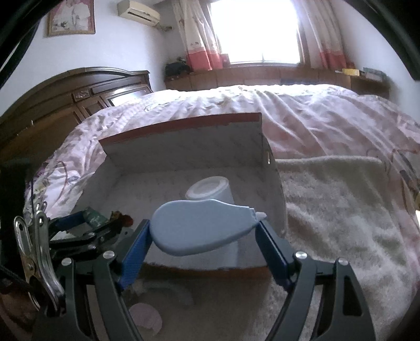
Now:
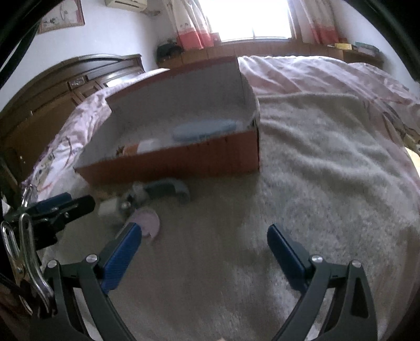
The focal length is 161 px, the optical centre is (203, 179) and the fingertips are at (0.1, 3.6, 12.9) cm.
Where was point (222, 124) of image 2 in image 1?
[234, 220]
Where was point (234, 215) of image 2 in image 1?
[237, 325]
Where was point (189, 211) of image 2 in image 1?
[193, 315]
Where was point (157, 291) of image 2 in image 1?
out of view
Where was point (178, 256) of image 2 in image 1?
out of view
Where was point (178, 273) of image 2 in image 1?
out of view
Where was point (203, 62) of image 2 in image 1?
[219, 118]
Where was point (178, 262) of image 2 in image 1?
out of view
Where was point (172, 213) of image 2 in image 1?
[175, 312]
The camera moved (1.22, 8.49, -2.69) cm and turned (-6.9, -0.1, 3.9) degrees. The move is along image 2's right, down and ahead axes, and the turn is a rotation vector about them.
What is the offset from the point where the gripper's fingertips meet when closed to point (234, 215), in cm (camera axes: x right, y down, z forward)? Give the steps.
In image 1: (237, 325)
Lens distortion: too large to triangulate
Estimated depth: about 14.0 cm
Right of the camera = (x - centre x) * depth / focal length = (234 - 203) * 14.0 / 161 = 2.7 cm
Down from the camera = (y - centre y) * depth / focal length = (215 - 179) * 14.0 / 161 = 3.1 cm
Offset = (right, down, depth) - fingertips = (2.7, 3.1, 14.0) - (0.1, 3.6, 12.9) = (2.6, -0.5, 1.1) cm
Between the fingers? maybe
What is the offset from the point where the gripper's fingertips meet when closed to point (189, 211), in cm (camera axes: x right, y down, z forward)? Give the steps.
In image 1: (193, 315)
Lens distortion: too large to triangulate
Estimated depth: about 15.5 cm
Right of the camera = (x - centre x) * depth / focal length = (189 - 203) * 15.5 / 161 = -1.3 cm
Down from the camera = (y - centre y) * depth / focal length = (211 - 179) * 15.5 / 161 = 3.1 cm
Offset = (right, down, depth) - fingertips = (-1.3, 3.1, 15.5) - (0.1, 3.6, 12.9) = (-1.4, -0.5, 2.6) cm
Between the fingers? no
